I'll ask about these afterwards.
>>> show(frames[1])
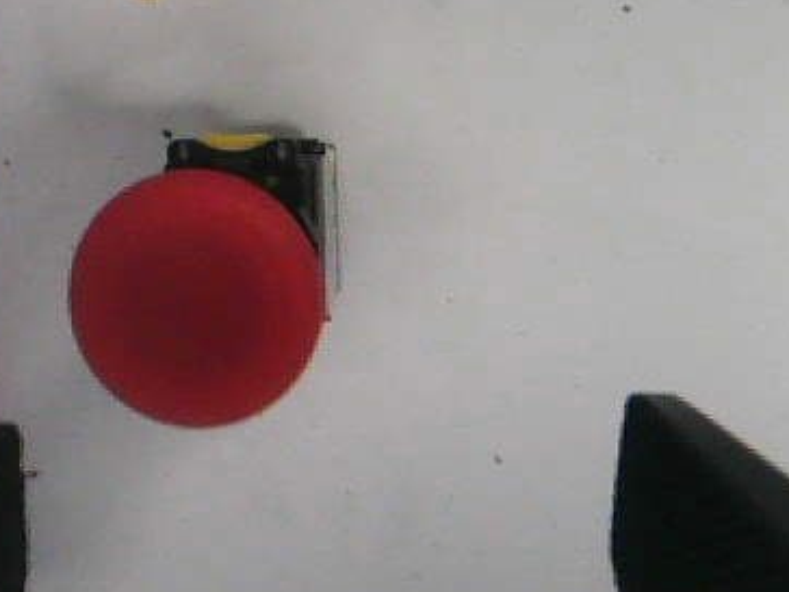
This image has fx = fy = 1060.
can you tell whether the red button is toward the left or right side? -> left
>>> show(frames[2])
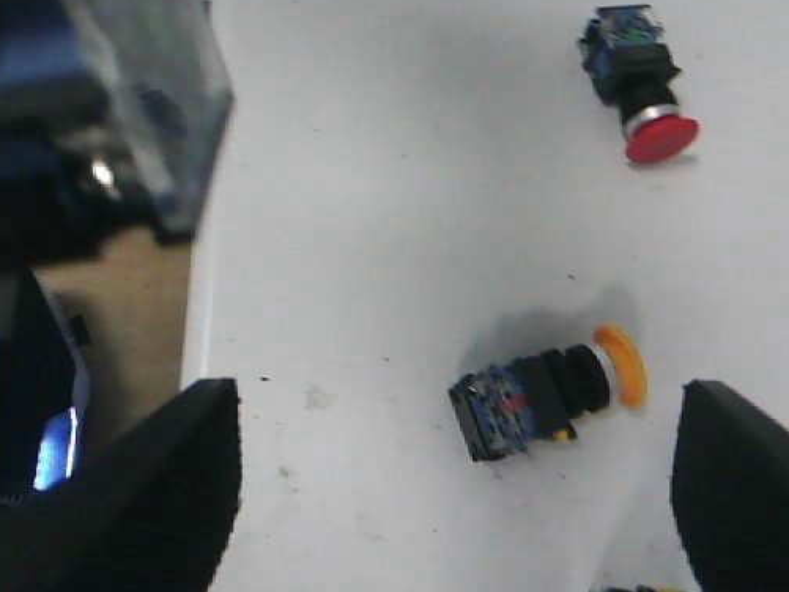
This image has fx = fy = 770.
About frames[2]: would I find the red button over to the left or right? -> right
